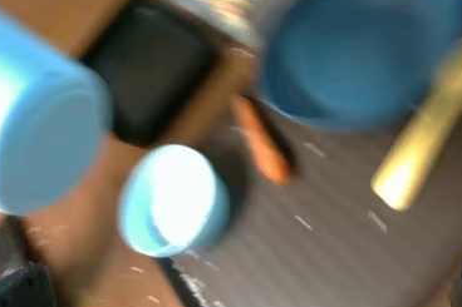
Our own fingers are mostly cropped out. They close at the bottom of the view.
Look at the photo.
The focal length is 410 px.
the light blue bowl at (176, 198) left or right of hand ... Left.
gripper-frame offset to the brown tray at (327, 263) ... 7cm to the right, 17cm down, 22cm forward.
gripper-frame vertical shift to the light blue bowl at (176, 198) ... 18cm down.
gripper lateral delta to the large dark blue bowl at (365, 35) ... 13cm to the right.
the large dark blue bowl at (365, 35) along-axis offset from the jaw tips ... 38cm.
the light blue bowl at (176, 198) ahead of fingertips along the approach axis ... 33cm.
